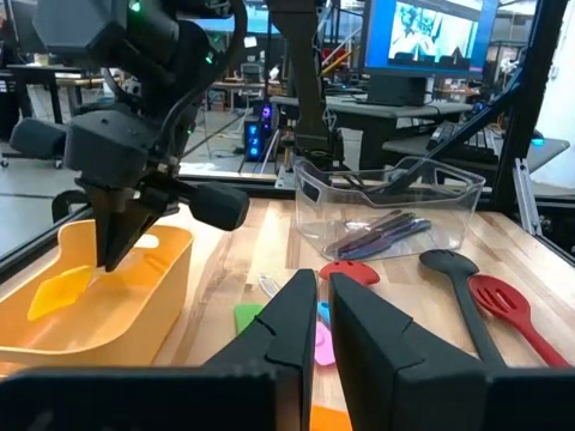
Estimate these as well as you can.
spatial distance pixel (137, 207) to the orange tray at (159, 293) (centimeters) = 7.2
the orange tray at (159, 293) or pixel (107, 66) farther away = orange tray at (159, 293)
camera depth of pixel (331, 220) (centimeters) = 53.2
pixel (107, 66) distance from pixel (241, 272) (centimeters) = 29.5
